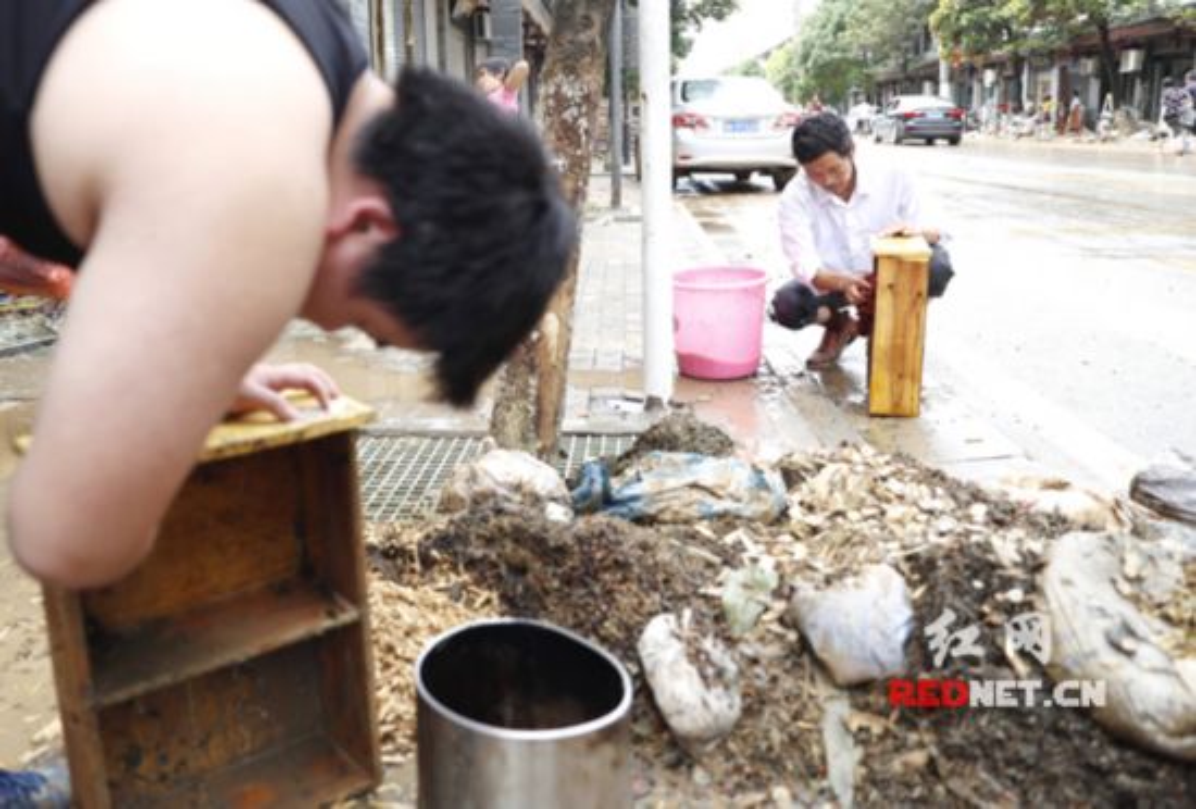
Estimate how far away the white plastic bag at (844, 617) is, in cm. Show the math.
Edge pixels: (799, 630), (909, 593)
Physical size ≈ 28.1 cm
Apparent size = √((909 - 799)² + (630 - 593)²) = 116 px
Focal length ≈ 1110 px
Depth = focal length · physical size / apparent size = 1110 · 28.1 / 116 = 268.9 cm
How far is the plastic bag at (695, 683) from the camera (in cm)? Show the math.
Edge pixels: (664, 612), (713, 740)
Physical size ≈ 32.1 cm
Apparent size = √((713 - 664)² + (740 - 612)²) = 137 px
Depth = focal length · physical size / apparent size = 1110 · 32.1 / 137 = 260.1 cm
